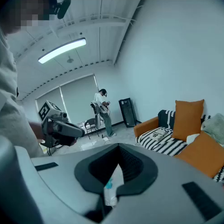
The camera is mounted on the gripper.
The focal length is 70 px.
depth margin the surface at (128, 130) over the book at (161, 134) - 1.4 m
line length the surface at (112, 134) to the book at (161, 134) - 1.7 m
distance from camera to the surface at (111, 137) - 2.2 m
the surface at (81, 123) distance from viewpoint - 3.0 m
